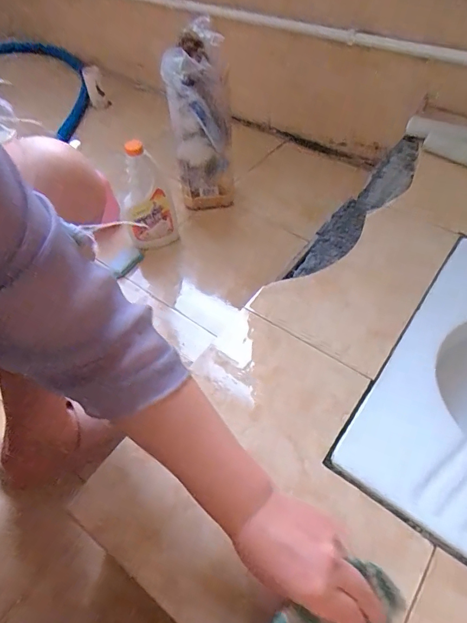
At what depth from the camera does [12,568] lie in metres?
0.520

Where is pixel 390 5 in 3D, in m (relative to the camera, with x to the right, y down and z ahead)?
(0.301, -0.587, 0.784)

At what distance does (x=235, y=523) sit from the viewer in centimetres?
30.6

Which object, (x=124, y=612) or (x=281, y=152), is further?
(x=281, y=152)

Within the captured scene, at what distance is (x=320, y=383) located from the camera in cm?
46.6

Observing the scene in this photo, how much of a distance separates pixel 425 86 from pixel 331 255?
480 millimetres

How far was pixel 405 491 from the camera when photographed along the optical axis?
0.393 metres

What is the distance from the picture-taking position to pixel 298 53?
91.9 cm

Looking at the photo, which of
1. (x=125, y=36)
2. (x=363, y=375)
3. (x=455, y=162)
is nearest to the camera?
(x=363, y=375)

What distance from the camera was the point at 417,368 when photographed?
18.73 inches

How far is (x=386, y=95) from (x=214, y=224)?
18.10 inches

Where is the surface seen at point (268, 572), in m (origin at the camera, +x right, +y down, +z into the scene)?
(0.025, 0.184, 0.288)

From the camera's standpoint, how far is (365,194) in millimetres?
705

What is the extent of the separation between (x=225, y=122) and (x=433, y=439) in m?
0.643

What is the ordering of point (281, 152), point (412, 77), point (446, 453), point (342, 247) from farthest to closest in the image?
point (281, 152) → point (412, 77) → point (342, 247) → point (446, 453)

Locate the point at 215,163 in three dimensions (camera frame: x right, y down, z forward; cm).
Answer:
(-3.7, -30.2, 83.2)

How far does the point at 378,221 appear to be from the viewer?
641 millimetres

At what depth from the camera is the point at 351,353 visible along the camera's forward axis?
490mm

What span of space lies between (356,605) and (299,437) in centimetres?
15.6

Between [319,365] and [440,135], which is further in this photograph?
[440,135]

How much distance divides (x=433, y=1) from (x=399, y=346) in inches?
24.64

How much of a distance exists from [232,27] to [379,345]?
84.2cm

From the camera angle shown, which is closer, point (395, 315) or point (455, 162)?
point (395, 315)
